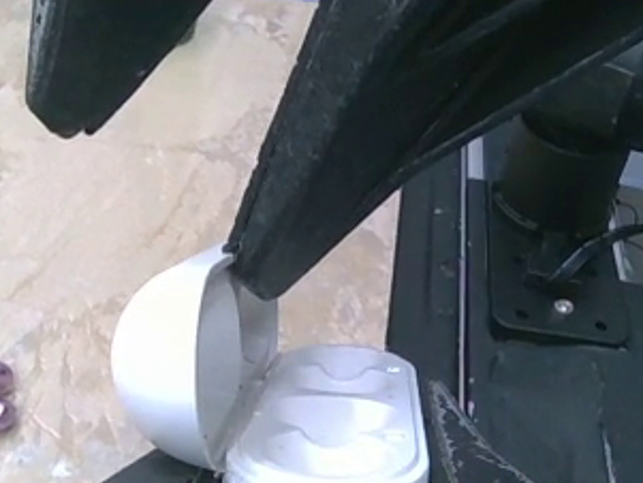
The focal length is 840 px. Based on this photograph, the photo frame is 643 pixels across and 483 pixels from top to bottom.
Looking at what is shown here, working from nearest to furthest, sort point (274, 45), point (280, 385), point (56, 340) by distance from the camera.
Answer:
1. point (280, 385)
2. point (56, 340)
3. point (274, 45)

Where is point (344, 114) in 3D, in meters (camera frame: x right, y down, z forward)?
(0.003, -0.015, 0.096)

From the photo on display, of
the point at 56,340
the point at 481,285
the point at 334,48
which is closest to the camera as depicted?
the point at 334,48

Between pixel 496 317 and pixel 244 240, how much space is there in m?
0.31

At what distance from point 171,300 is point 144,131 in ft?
1.38

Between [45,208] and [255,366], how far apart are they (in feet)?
1.17

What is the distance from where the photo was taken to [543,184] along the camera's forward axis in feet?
1.43

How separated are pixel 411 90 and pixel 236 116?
437 millimetres

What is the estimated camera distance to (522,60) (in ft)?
0.40

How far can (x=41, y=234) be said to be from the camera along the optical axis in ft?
1.42

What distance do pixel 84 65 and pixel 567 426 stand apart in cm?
29.9

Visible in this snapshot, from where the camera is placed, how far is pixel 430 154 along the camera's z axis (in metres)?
0.12

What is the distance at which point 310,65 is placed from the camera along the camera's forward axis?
0.10 meters

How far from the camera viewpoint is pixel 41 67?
12.2cm

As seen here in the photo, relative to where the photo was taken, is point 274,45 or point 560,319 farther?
point 274,45

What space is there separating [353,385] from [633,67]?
294 millimetres

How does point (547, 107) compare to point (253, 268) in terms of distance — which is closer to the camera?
point (253, 268)

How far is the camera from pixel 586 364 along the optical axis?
1.286ft

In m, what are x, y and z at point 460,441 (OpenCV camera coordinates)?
(0.019, 0.027, 0.109)

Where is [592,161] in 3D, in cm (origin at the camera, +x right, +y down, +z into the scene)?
(13.8, -4.1, 41.5)

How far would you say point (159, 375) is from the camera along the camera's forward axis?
0.10 meters

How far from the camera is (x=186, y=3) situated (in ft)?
0.45

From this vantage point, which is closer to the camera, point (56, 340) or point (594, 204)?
point (56, 340)
